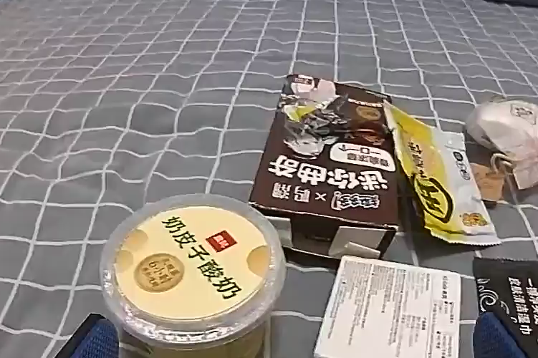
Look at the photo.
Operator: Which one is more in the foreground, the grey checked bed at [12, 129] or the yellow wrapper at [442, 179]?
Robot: The yellow wrapper
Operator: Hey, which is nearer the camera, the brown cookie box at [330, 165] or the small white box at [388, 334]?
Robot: The small white box
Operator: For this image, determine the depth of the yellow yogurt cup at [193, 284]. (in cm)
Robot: Approximately 18.9 cm
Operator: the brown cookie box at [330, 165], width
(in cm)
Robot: Approximately 9.2 cm
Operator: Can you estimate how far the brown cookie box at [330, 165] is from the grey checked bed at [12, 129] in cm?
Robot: Approximately 34.4 cm
